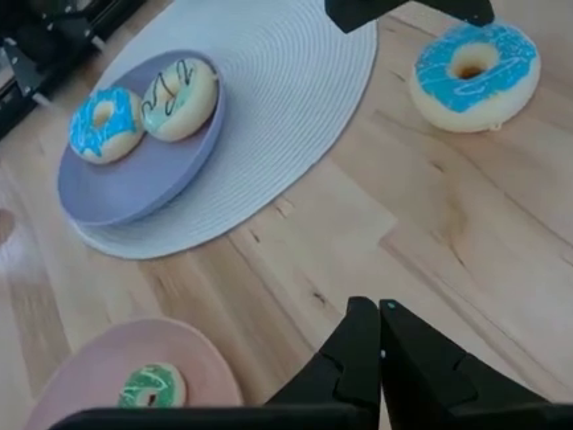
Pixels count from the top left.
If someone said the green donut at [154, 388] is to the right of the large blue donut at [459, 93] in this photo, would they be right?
no
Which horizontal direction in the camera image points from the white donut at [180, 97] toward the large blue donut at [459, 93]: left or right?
right
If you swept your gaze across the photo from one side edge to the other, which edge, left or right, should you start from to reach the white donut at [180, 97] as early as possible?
left
